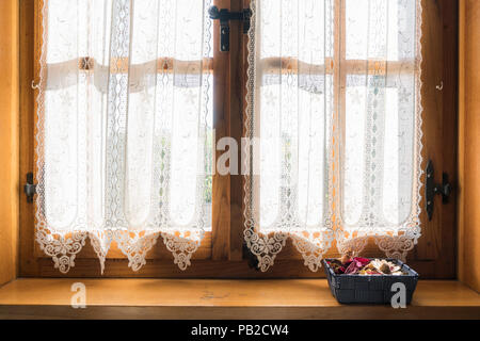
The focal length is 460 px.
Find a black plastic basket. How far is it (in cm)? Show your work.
Position in the image: (369, 285)
Endpoints: (330, 286), (416, 283)
Size in the image = √((416 - 330)² + (286 - 283)²) = 86 px
Real size ≈ 17.2 cm
Depth = focal length × real size / size in the image = 460 × 17.2 / 86 = 92.0 cm
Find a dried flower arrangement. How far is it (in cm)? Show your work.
Position in the image: (364, 265)
Endpoints: (328, 262), (405, 273)
Size in the image = √((405 - 328)² + (273 - 262)²) = 78 px
Real size ≈ 16.2 cm
Depth = focal length × real size / size in the image = 460 × 16.2 / 78 = 95.5 cm
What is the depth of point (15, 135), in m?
1.04
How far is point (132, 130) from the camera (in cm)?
98.2
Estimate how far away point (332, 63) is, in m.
1.00
